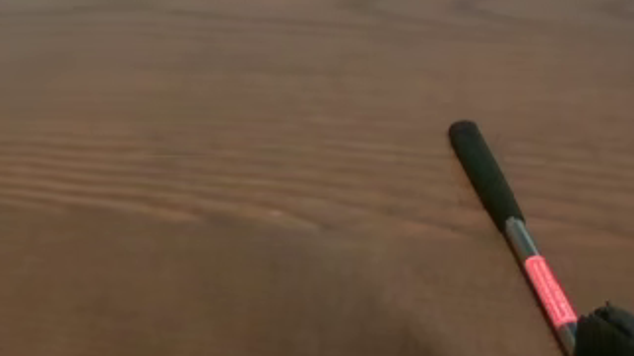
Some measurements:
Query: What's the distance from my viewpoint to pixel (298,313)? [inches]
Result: 11.7 inches
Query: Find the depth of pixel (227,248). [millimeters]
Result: 324 millimeters
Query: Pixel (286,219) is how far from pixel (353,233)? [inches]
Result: 1.4 inches
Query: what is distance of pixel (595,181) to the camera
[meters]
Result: 0.354 meters
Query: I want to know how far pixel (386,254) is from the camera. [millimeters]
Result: 320 millimeters
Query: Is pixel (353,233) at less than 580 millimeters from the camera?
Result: yes
